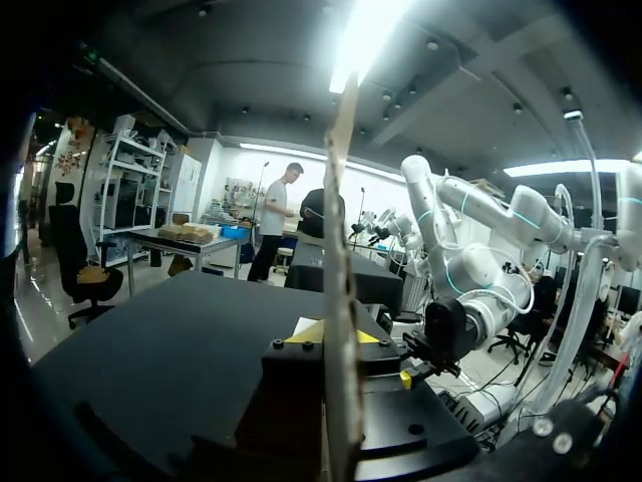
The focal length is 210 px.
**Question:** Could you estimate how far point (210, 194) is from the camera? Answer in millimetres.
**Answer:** It's roughly 4152 mm from the lens.

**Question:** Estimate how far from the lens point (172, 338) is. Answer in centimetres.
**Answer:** Around 29.9 cm.

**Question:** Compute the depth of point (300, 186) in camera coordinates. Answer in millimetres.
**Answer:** It's 4761 mm away.

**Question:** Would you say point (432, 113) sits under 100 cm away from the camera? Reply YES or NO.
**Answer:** NO

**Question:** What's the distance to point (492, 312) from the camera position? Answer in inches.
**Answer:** The depth is 11.4 in.

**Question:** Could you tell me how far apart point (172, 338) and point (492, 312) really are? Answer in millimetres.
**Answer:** It's about 607 mm.

